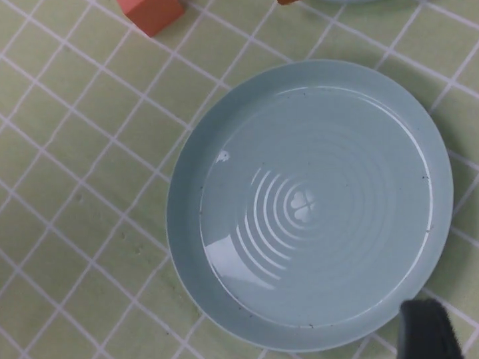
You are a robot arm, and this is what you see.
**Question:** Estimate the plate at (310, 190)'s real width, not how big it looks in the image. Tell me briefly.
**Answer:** It's about 18.6 cm across.

